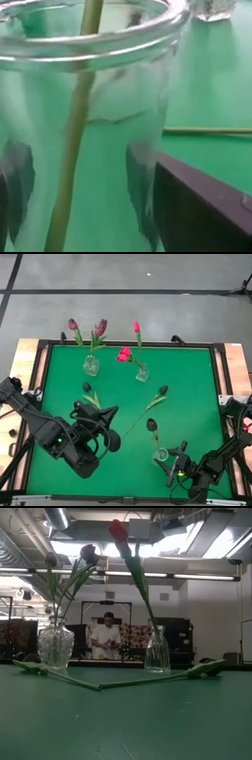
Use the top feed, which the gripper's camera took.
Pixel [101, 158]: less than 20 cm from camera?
Yes.

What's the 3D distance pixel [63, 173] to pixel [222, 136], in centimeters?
My estimate is 23.2 cm.

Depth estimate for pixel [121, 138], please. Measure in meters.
About 0.080 m.

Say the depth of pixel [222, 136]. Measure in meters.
Pixel [222, 136] sits about 0.294 m away.

